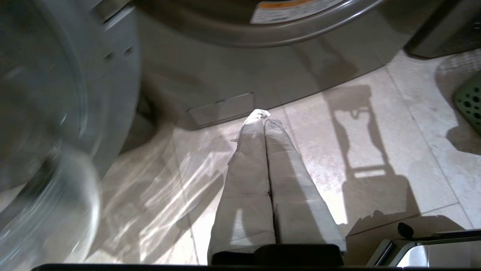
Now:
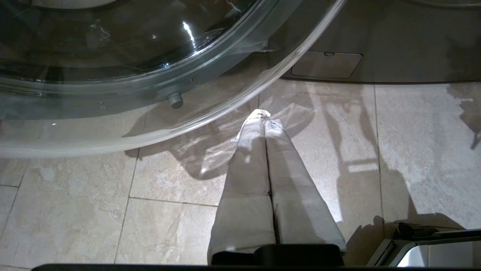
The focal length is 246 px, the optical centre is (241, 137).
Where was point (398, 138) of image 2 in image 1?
[407, 145]
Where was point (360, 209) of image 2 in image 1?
[366, 216]
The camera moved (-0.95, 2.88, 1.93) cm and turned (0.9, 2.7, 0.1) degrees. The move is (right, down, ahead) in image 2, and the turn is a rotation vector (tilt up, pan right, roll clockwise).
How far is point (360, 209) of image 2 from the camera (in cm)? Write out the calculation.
Match in image 1: (366, 216)
Lens distortion: small
Corrected for the turn = (366, 216) rotated by (-0.9, -2.7, -0.1) degrees = (352, 218)
Shift in y = 218 - 209 = 9 px, too small to triangulate
Depth by eye ~ 62.4 cm
